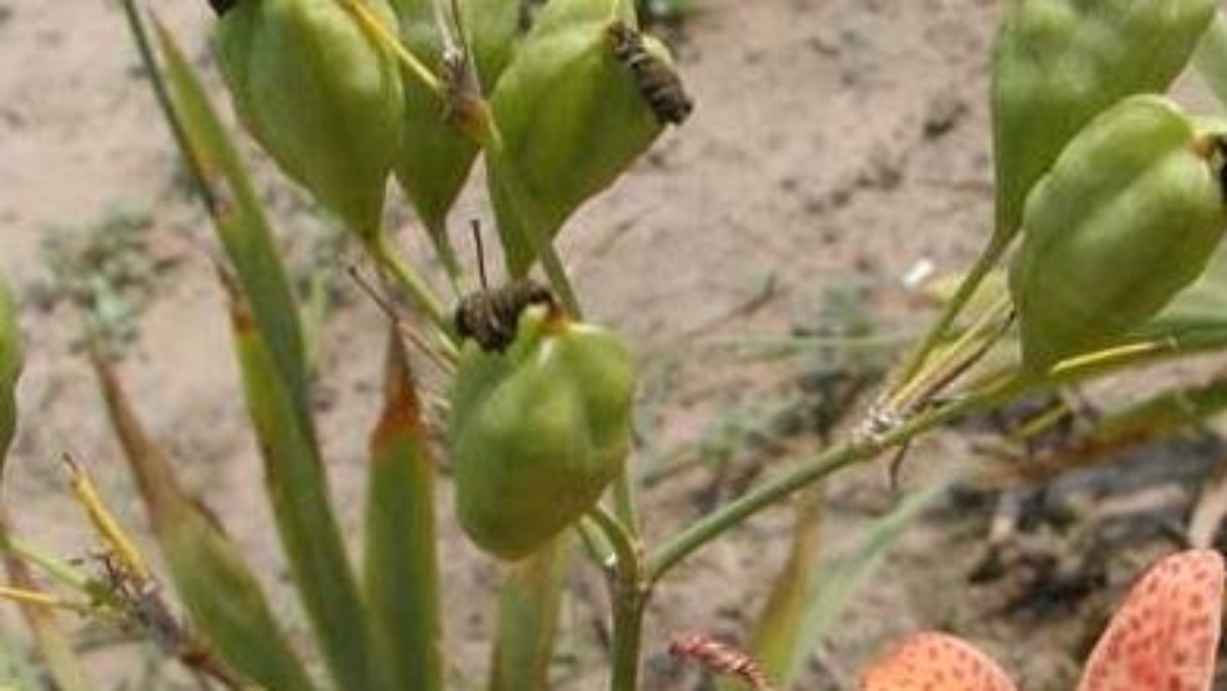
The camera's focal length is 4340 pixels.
**Question:** width of the green seed pod seen at (1118,227)? Tell me briefly.
**Answer:** Around 0.016 metres, I'd say.

**Question:** What's the distance from my viewpoint to the green leaf seen at (403,579)? Tell me briefly.
**Answer:** Somewhere near 0.581 metres.

**Question:** Longest side of the green seed pod seen at (1118,227) — how long? Tell me briefly.
**Answer:** 0.026 metres, roughly.

